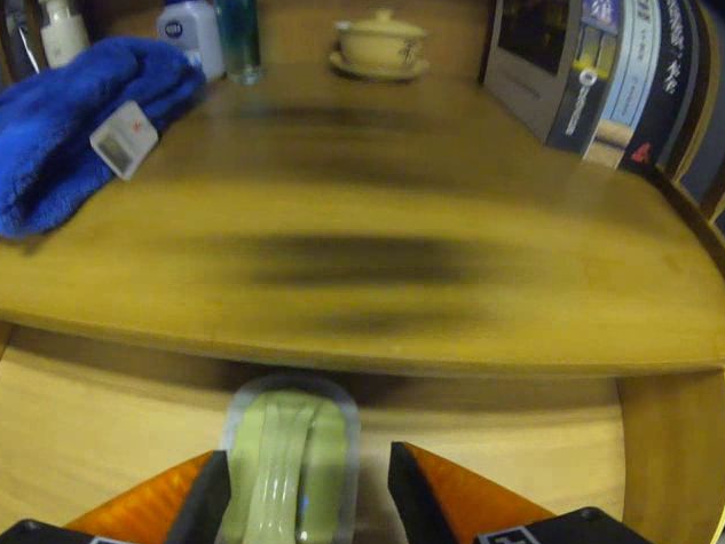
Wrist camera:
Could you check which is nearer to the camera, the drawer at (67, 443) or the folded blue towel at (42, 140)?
the folded blue towel

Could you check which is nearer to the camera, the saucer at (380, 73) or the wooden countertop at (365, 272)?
the wooden countertop

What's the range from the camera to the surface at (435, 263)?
14.0 centimetres

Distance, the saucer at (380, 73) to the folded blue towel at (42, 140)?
26.9 centimetres

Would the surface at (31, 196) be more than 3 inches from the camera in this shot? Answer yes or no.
yes

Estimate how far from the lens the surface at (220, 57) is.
27.8 centimetres

